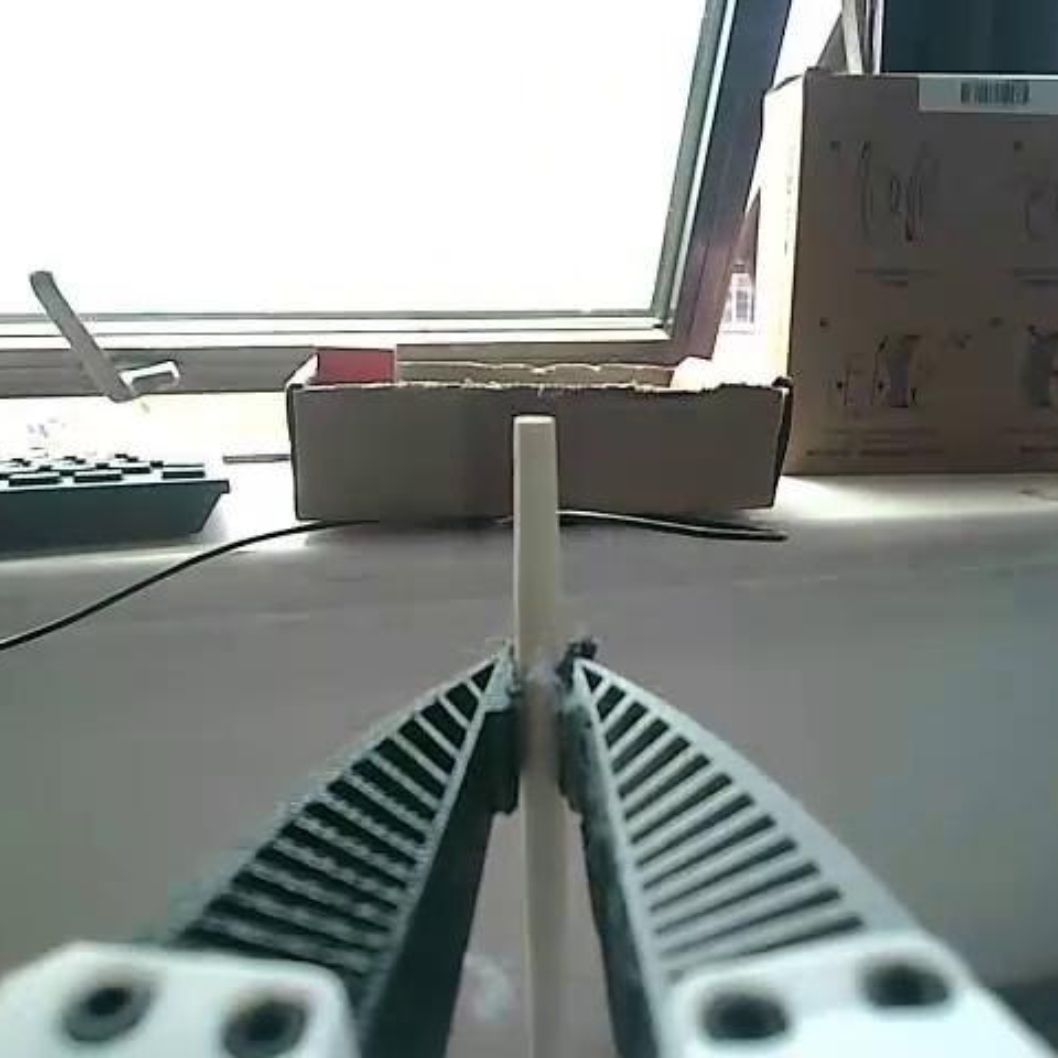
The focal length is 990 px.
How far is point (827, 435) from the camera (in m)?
0.480
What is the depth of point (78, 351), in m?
0.624
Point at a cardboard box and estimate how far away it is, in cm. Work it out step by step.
Location: (975, 263)
Edges: (968, 472), (977, 73)
Size in the image = sqrt((977 - 968)^2 + (472 - 73)^2) = 399 px
Actual size: about 18.1 cm
Distance = focal length * actual size / size in the image = 990 * 18.1 / 399 = 44.9 cm
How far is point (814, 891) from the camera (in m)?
0.087
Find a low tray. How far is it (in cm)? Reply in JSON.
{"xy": [406, 457], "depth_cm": 35.8}
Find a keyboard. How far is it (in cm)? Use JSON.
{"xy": [29, 497], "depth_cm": 33.5}
